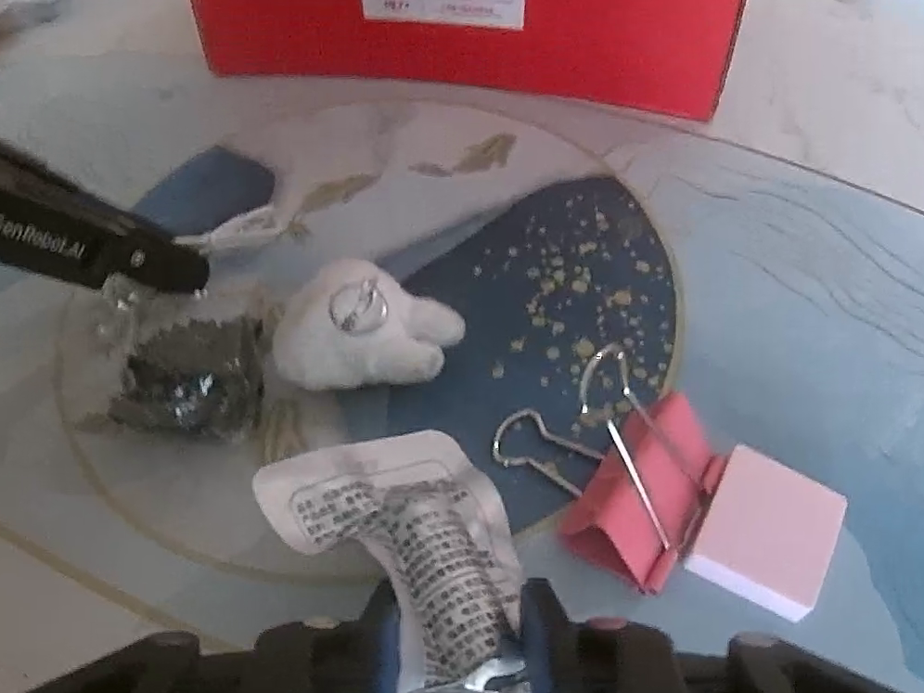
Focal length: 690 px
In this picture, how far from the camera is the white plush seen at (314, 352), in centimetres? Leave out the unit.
21.2
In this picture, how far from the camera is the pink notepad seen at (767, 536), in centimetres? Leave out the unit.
18.9
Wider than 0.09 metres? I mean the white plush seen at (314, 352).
No
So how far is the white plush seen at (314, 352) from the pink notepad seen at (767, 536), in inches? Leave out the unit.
5.9
